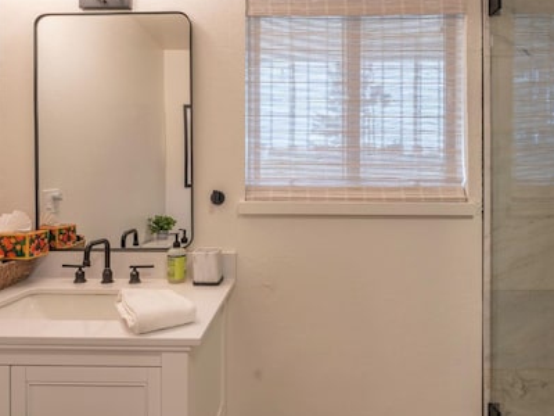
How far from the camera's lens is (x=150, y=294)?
119 centimetres

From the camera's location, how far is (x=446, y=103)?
1.71m

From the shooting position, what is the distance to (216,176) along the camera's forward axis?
1.72 meters

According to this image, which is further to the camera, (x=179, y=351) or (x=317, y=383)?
(x=317, y=383)

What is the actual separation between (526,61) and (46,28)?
1.85 metres

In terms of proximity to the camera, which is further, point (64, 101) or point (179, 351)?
point (64, 101)

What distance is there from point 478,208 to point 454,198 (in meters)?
0.10

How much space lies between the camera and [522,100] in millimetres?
1614

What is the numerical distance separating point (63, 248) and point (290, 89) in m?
1.10

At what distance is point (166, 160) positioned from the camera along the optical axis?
1685 mm

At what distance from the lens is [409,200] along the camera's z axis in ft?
5.66

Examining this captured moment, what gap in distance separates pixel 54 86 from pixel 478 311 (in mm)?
1905

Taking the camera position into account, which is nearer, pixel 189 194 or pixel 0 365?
pixel 0 365

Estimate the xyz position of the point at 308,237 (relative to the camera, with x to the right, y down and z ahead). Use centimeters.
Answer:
(12, 11, 174)

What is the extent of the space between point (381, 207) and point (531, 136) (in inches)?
23.2

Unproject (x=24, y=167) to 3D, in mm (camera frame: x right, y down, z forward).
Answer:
(-1024, -168, 1715)

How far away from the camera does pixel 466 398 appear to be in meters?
1.79

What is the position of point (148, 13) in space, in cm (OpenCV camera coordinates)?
(-50, -77, 164)

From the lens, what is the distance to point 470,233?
175 centimetres

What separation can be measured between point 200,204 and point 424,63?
3.43 feet

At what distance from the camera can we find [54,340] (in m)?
1.06
